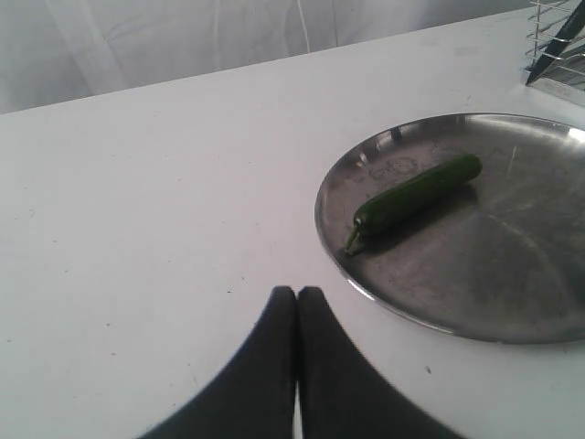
Pixel 185,237 appears at a camera distance of 0.345 m.
When pixel 414,296 and pixel 542,200 are compared by distance to the camera, the closer is pixel 414,296.
The distance separating pixel 185,237 and pixel 152,295 is roughly 0.058 m.
The difference in camera distance, pixel 113,76 minus pixel 152,295, is 0.366 m.
Judging by eye, pixel 237,225 is 0.346 m from the camera.
